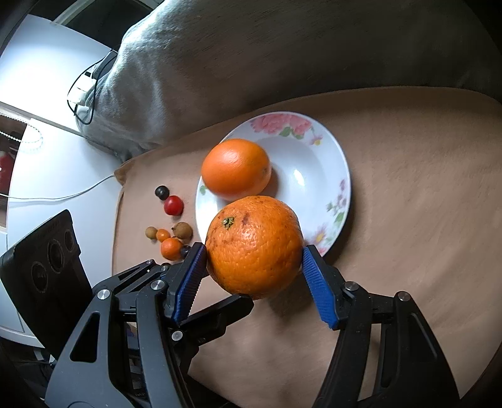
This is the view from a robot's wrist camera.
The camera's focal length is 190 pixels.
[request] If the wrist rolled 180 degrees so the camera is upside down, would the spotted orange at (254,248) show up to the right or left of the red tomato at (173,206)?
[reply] left
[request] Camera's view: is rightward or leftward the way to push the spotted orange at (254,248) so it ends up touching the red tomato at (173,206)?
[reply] leftward
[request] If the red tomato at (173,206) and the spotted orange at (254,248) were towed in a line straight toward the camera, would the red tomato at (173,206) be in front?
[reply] no
